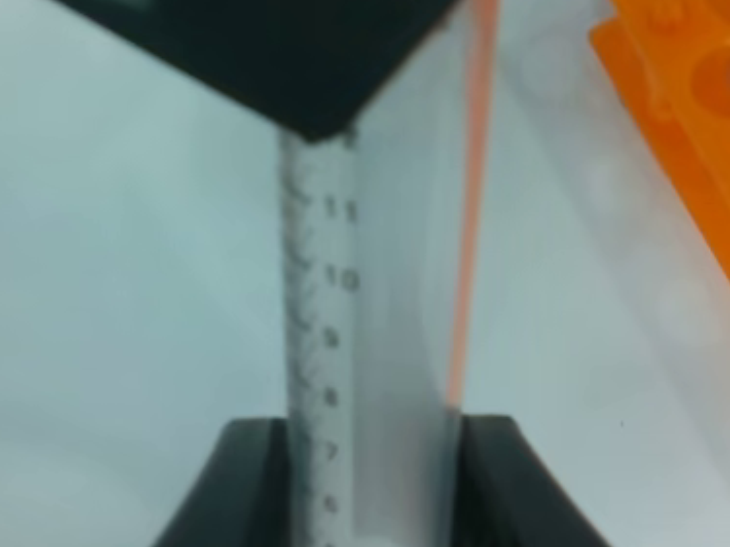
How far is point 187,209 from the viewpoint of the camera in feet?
1.006

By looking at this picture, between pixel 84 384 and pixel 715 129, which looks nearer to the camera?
pixel 715 129

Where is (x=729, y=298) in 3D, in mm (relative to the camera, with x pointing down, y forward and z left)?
(5, 269, -82)

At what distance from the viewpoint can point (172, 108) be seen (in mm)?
313

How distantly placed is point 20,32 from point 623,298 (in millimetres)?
182

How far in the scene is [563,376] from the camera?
0.274 m

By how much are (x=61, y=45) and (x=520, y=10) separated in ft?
0.422

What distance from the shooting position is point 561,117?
283mm

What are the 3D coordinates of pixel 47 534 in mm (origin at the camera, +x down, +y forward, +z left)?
(65, 299, 80)

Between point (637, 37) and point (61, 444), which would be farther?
point (61, 444)

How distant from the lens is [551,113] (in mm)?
284

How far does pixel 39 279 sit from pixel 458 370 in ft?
0.383

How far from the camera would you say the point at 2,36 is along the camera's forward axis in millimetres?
329

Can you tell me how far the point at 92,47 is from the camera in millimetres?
322

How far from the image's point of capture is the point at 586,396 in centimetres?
27.2

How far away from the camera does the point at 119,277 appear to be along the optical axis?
0.308 m

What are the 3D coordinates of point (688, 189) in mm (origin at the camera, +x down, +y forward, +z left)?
(-19, 267, -73)

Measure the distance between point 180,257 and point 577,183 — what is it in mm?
103

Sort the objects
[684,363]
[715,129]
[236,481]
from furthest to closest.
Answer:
1. [684,363]
2. [715,129]
3. [236,481]

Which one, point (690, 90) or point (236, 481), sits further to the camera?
point (690, 90)

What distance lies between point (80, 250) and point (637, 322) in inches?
5.70

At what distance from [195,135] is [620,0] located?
12.5cm

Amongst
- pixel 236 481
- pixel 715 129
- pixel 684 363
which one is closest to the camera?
pixel 236 481
